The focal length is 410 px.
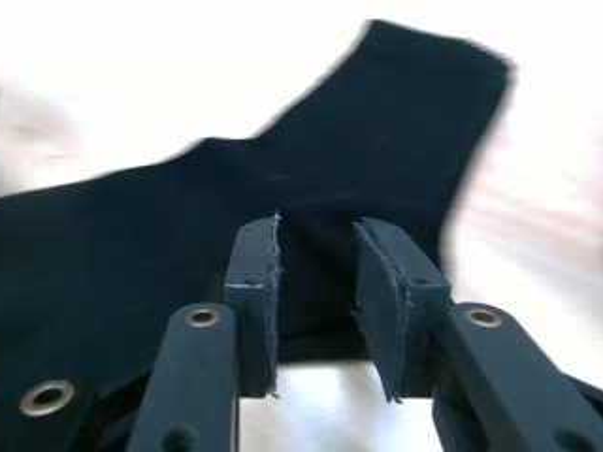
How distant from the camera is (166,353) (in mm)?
60

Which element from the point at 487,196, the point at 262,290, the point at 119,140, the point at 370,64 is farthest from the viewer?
the point at 370,64

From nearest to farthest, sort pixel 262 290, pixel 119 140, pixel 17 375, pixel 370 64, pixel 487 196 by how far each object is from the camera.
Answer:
pixel 262 290 → pixel 17 375 → pixel 487 196 → pixel 119 140 → pixel 370 64

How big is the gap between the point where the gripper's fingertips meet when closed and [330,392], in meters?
0.041

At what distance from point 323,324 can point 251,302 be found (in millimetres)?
48

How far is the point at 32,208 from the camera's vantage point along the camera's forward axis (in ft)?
0.516

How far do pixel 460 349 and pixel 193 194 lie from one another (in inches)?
4.85

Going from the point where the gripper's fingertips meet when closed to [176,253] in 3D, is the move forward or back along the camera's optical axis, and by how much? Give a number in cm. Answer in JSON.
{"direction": "forward", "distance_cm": 3.0}

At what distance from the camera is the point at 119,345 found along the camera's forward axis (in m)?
0.116

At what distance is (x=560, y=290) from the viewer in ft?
0.451

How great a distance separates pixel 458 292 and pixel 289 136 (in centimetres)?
9.4

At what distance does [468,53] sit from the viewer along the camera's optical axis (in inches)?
8.17

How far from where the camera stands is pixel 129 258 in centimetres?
14.1

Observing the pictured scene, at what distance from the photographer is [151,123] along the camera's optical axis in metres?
0.188

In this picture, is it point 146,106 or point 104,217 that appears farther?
point 146,106

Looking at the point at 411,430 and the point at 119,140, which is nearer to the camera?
the point at 411,430

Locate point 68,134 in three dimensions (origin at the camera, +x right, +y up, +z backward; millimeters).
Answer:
(-108, 42, -184)

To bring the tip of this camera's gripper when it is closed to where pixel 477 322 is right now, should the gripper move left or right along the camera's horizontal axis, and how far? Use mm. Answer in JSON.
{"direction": "right", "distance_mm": 25}

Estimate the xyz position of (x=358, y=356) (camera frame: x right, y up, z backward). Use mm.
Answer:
(15, -35, -109)

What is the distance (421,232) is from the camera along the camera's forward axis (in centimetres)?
14.2

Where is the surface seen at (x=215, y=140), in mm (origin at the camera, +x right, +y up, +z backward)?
(-37, 37, -175)

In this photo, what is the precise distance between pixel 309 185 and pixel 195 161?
1.96 inches

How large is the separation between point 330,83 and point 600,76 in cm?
13.1

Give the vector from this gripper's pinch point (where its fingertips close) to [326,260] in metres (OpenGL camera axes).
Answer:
(0.005, -0.003, -0.019)

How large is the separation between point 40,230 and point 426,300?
0.146 metres

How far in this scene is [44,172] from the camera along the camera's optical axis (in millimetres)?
170

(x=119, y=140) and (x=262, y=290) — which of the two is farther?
(x=119, y=140)
